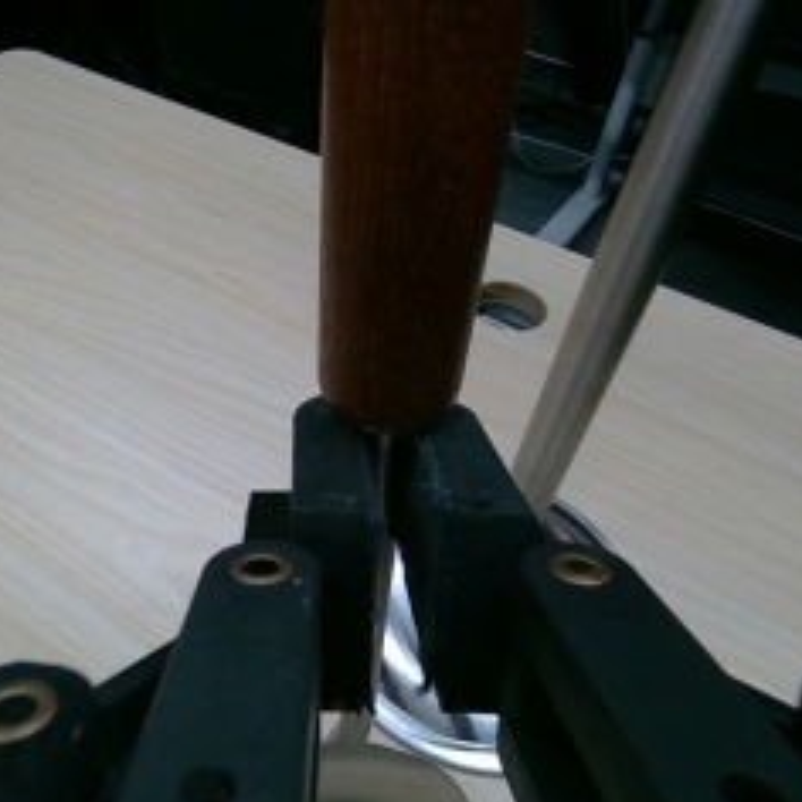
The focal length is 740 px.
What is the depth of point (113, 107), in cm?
63.5
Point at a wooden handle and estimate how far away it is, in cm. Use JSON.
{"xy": [423, 56], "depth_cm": 6.5}
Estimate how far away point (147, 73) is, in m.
1.67
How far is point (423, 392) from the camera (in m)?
0.09
